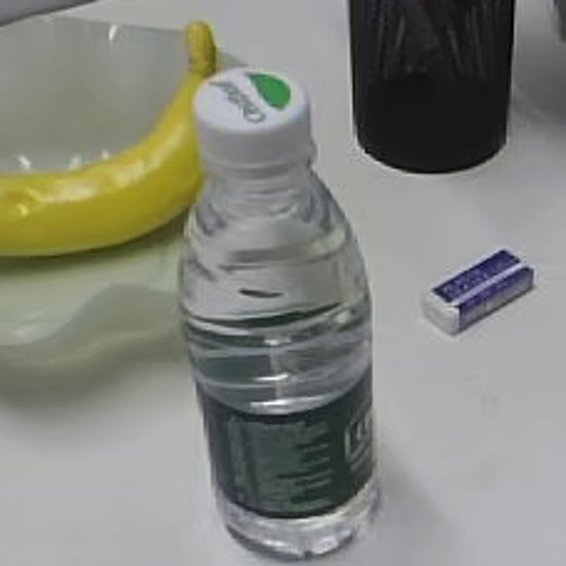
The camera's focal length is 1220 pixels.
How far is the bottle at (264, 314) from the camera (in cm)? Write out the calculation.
True span: about 5.7 cm
Edges: (183, 318), (371, 311)
Apparent span = sqrt((371 - 183)^2 + (318 - 311)^2) = 188 px
Distance from the camera = focal length * true span / apparent span = 1220 * 5.7 / 188 = 37.0 cm
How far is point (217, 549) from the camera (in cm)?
43.7
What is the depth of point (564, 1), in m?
0.661
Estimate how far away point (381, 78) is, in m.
0.572
